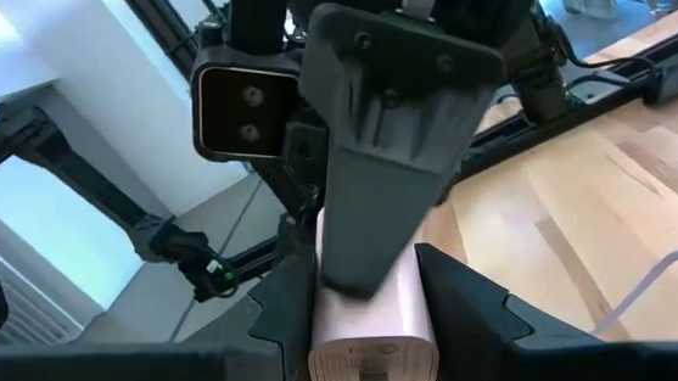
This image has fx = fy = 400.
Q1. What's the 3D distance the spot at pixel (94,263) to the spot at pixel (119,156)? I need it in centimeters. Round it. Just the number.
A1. 112

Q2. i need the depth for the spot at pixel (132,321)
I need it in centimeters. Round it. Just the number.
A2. 331

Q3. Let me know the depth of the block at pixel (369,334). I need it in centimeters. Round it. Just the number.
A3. 8

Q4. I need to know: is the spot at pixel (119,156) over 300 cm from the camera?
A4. yes

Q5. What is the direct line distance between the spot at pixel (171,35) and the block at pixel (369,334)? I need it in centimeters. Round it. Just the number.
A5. 52

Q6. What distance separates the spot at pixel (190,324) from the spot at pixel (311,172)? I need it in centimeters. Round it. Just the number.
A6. 277

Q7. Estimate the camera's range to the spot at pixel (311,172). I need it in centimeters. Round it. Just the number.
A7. 18

